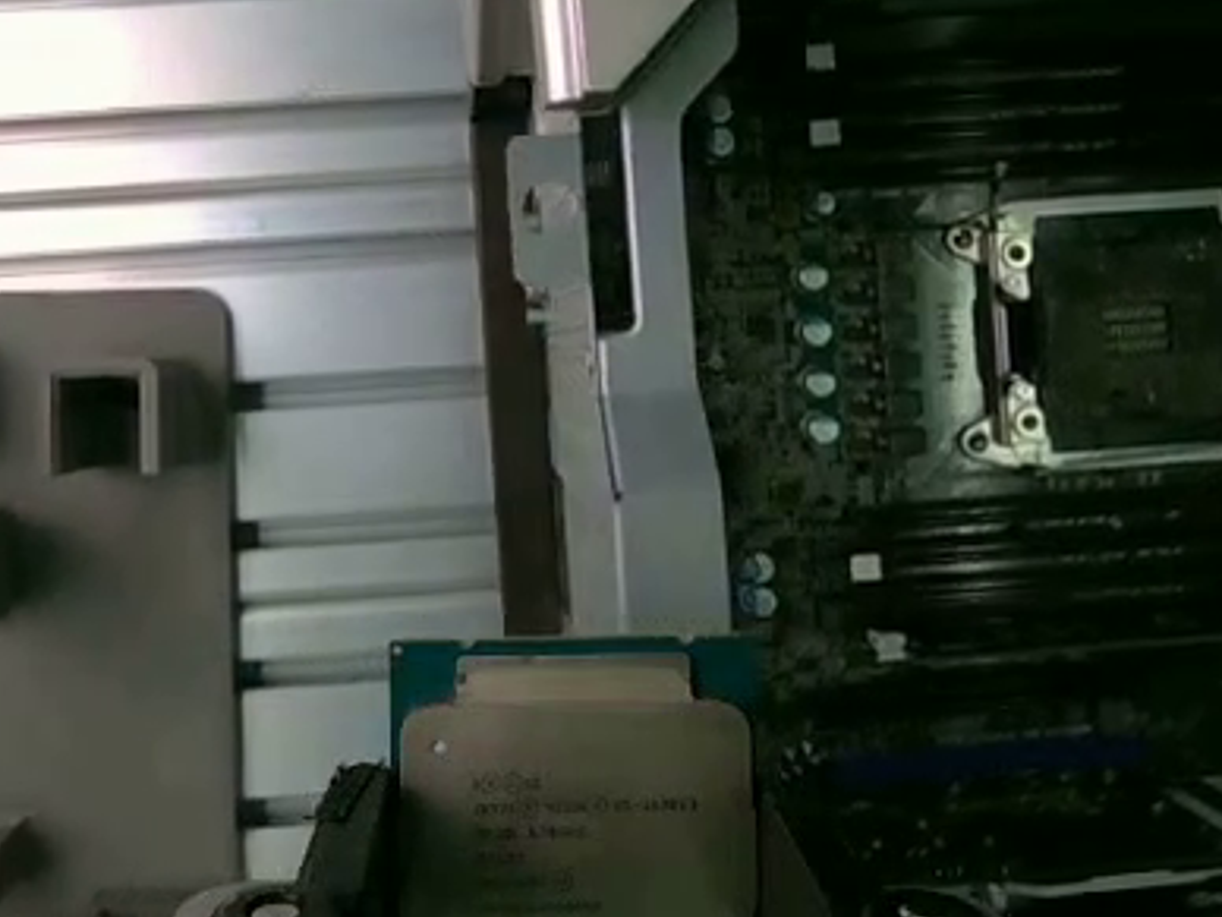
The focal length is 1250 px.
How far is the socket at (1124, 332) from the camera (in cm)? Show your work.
Actual size ≈ 7.7 cm
Edge pixels: (1116, 192), (1133, 469)
Size in pixels = √((1133 - 1116)² + (469 - 192)²) = 278 px
Distance = focal length · actual size / size in pixels = 1250 · 7.7 / 278 = 34.6 cm
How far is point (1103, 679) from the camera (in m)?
0.343
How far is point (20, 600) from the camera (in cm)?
35.0
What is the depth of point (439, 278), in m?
0.360
